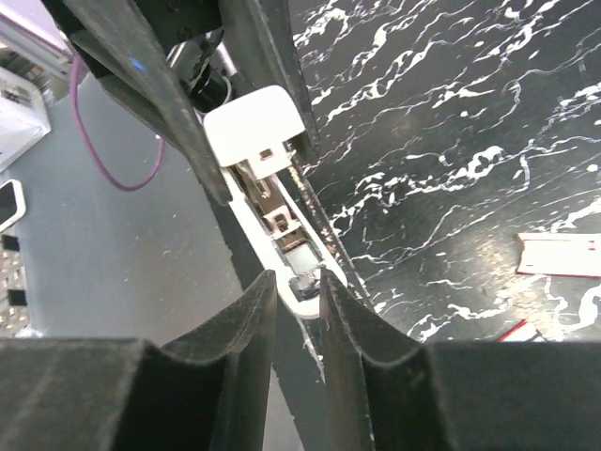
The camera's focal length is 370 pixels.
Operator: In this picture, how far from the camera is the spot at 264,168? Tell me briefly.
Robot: I'd say 4.6 inches.
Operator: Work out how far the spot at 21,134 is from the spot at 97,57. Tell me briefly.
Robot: Somewhere around 27.9 inches.
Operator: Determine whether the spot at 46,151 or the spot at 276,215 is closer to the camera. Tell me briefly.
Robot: The spot at 276,215 is closer.
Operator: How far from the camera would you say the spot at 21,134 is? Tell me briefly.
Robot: I'd say 26.5 inches.
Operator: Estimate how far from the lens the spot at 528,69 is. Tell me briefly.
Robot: The spot at 528,69 sits about 15.8 inches away.
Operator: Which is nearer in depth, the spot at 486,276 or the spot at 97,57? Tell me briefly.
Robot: The spot at 97,57 is nearer.
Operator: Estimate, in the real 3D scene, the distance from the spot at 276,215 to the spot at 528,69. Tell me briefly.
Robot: About 15.4 inches, straight-line.
